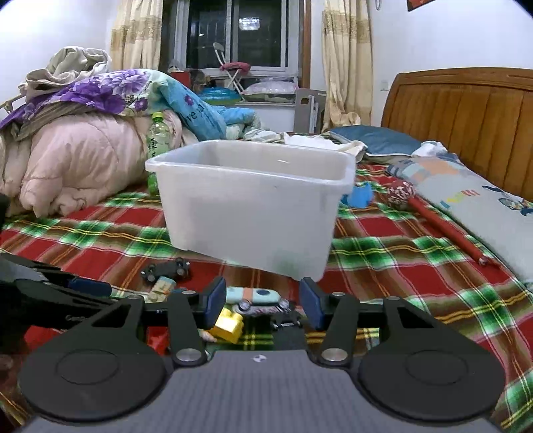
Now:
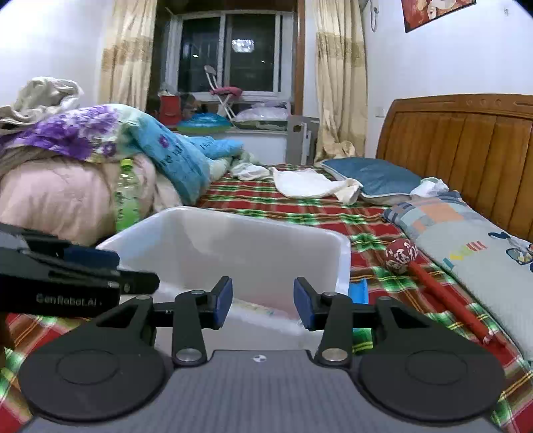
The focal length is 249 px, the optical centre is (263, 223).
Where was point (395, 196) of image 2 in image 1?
[398, 156]
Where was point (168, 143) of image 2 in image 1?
[193, 102]
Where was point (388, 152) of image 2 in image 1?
[392, 123]
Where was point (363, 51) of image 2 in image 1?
[368, 28]
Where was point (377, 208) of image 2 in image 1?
[380, 165]
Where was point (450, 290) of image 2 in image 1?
[447, 223]
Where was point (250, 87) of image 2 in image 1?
[258, 63]
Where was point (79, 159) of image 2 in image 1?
[113, 113]
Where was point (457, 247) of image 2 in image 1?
[453, 193]
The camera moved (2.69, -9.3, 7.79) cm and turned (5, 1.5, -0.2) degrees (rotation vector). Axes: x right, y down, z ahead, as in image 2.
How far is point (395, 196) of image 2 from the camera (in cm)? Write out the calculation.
Match in image 1: (398, 156)
Lens distortion: too large to triangulate
Depth by eye ≈ 86.0 cm
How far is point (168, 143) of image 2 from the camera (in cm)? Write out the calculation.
Match in image 1: (193, 102)
Lens distortion: too large to triangulate
Depth by eye ≈ 62.3 cm
